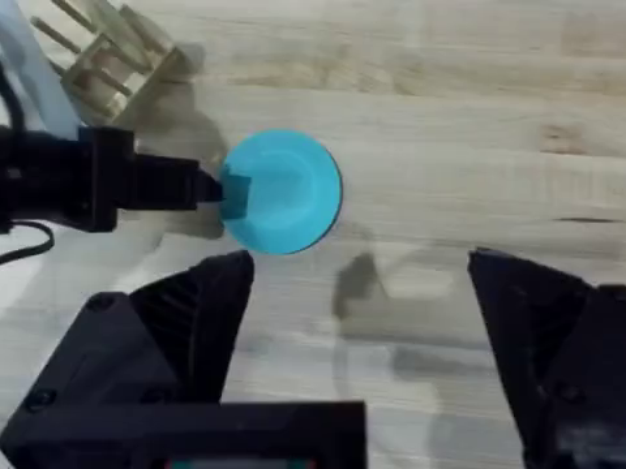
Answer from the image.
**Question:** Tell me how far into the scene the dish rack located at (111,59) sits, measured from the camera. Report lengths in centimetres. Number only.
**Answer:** 48.0

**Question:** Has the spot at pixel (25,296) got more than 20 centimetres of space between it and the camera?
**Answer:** yes

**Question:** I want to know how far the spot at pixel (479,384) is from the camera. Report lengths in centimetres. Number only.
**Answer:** 40.2

